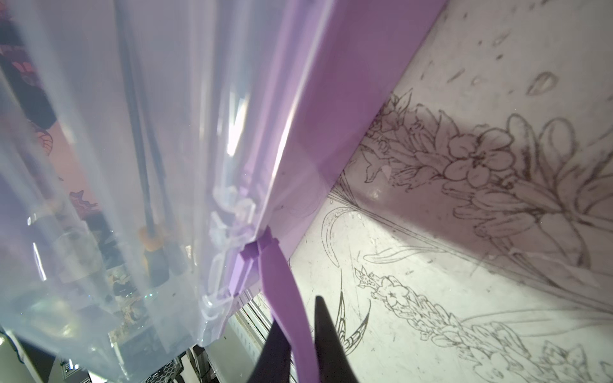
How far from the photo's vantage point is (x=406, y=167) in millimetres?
103

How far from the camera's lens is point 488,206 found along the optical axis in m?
0.09

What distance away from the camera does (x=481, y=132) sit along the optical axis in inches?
3.18

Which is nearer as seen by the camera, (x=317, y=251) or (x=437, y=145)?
(x=437, y=145)

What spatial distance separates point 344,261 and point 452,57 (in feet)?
0.39

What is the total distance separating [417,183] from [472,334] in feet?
0.24

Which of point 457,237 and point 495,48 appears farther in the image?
point 457,237

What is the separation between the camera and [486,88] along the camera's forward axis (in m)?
0.08

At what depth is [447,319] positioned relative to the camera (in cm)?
11.1

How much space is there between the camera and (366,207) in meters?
0.12

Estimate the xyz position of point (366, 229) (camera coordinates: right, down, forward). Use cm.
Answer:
(3.9, 2.3, 12.9)

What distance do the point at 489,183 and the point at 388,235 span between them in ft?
0.17

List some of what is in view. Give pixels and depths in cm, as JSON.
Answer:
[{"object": "latch", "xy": [285, 298], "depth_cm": 7.4}]

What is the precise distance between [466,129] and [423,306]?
0.09 metres

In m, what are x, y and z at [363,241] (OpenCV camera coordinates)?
(0.039, 0.031, 0.134)

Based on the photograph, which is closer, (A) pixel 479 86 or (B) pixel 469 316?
(A) pixel 479 86

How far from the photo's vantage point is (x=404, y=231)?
0.372 feet

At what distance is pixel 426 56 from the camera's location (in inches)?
3.37
